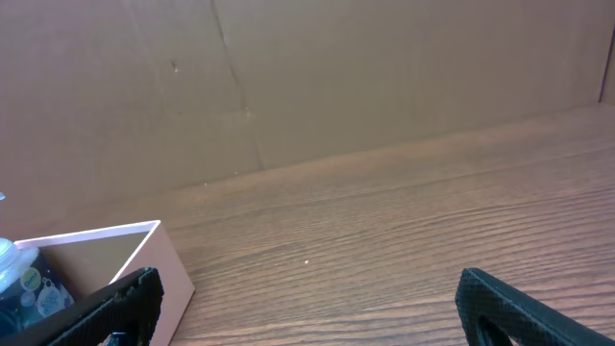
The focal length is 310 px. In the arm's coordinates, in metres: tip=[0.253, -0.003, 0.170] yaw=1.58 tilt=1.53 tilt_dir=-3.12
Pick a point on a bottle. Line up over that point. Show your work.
Bottle: at (35, 296)
Spot straight below the gripper: below the image
Offset right in the image ≈ -0.307 m
Offset up in the image ≈ 0.150 m
Image right, in the arm's axes = (cos(yaw), sin(yaw)) = (cos(1.58), sin(1.58)) = (-0.009, 1.000)
Image up, in the arm's axes = (-sin(yaw), cos(yaw)) = (-1.000, -0.009)
Move = offset right × image right + offset up × image up = -0.307 × (-0.009, 1.000) + 0.150 × (-1.000, -0.009) = (-0.147, -0.308) m
Goal = tip + move = (0.253, -0.003) + (-0.147, -0.308) = (0.106, -0.311) m
Length of the move = √((-0.147)² + (-0.308)²) = 0.341 m
Lined up before moving (within 0.02 m)? 0.341 ≥ 0.02, so no
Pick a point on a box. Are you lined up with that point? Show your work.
Box: at (92, 256)
Spot straight below the gripper: below the image
Offset right in the image ≈ -0.273 m
Offset up in the image ≈ 0.198 m
Image right, in the arm's axes = (cos(yaw), sin(yaw)) = (cos(1.58), sin(1.58)) = (-0.009, 1.000)
Image up, in the arm's axes = (-sin(yaw), cos(yaw)) = (-1.000, -0.009)
Move = offset right × image right + offset up × image up = -0.273 × (-0.009, 1.000) + 0.198 × (-1.000, -0.009) = (-0.196, -0.275) m
Goal = tip + move = (0.253, -0.003) + (-0.196, -0.275) = (0.057, -0.278) m
Length of the move = √((-0.196)² + (-0.275)²) = 0.338 m
Lined up (within 0.02 m)? 0.338 ≥ 0.02, so no
